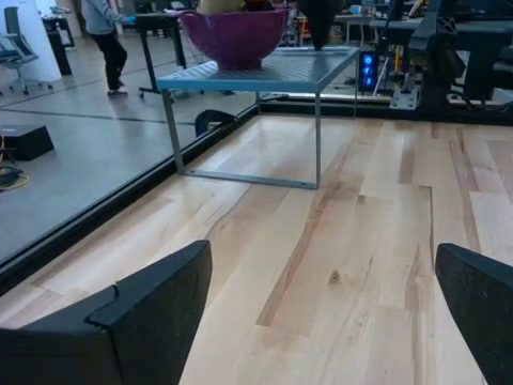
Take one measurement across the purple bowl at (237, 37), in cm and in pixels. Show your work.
True span: about 14.2 cm
Edge pixels: (190, 39), (280, 39)
Span in pixels = 280 - 190 = 90 px
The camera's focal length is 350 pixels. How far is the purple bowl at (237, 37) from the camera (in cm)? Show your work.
Distance = focal length * true span / span in pixels = 350 * 14.2 / 90 = 55.2 cm
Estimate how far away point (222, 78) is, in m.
0.538
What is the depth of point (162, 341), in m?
0.076
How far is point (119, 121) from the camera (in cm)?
276.5
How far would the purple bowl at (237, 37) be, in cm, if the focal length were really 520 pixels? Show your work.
Distance = focal length * true span / span in pixels = 520 * 14.2 / 90 = 82.0 cm
